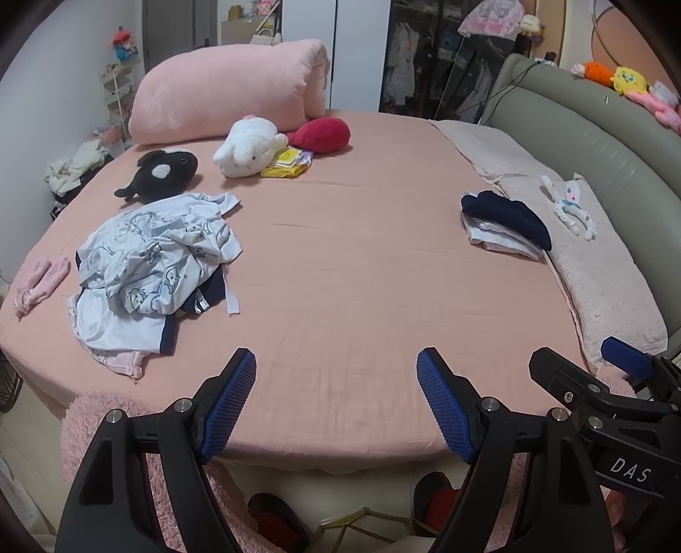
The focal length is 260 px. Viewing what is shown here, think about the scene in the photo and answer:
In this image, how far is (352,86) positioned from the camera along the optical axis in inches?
64.19

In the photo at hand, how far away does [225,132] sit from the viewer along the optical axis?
0.791 meters

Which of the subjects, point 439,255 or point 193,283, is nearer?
point 193,283

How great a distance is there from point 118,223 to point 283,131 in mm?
651

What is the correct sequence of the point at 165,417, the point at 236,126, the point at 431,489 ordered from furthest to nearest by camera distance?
the point at 236,126 > the point at 431,489 > the point at 165,417

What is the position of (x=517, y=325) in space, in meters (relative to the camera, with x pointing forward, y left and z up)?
(0.353, -0.301, -0.069)

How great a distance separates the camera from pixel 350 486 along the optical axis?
53.3 centimetres

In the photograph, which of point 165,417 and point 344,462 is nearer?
point 165,417

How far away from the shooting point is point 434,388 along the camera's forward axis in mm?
94

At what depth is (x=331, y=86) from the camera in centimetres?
163.7

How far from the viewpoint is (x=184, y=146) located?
78.9cm

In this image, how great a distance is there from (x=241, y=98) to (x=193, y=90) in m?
0.207

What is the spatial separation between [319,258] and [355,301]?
100 millimetres

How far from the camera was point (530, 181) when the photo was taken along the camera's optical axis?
0.628 m

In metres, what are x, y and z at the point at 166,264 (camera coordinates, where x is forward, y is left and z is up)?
(0.312, 0.234, 0.027)

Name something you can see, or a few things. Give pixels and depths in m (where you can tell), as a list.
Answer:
- rolled pink blanket [230,89]: 0.666 m
- round pink bed [362,272]: 0.407 m
- grey headboard [596,141]

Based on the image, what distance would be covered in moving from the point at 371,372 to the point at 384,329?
0.066m

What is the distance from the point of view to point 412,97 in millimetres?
1675
